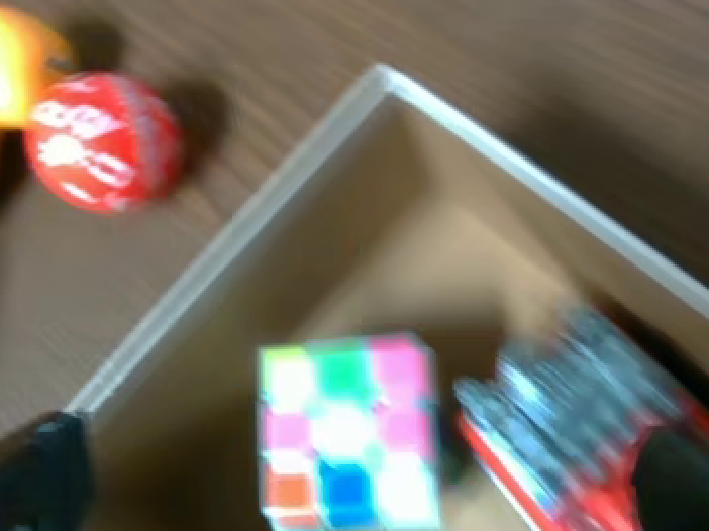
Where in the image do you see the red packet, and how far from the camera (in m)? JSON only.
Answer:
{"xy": [604, 447], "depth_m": 0.192}

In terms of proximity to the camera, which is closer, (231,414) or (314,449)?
(314,449)

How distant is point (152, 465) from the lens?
0.832 ft

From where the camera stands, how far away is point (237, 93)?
32.6cm

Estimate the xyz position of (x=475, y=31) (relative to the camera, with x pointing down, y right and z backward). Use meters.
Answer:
(-0.109, 0.057, -0.300)

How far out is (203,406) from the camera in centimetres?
25.3

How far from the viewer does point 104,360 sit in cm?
31.2

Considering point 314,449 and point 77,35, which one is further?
point 77,35

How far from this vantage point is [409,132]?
22.2cm

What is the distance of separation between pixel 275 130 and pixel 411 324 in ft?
0.381

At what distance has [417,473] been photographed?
20.6 centimetres

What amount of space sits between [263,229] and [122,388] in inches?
2.59

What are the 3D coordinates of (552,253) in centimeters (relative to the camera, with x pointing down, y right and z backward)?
(-0.5, 7.3, -24.2)

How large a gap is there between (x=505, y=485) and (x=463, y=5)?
0.215 metres

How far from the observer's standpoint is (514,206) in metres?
0.224

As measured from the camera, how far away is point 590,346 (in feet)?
0.661

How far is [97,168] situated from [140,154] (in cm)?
1.8

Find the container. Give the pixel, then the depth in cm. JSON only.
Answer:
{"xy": [231, 265], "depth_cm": 20.5}

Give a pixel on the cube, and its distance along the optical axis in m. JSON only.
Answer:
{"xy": [346, 433], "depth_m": 0.214}

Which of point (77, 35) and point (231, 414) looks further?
point (77, 35)
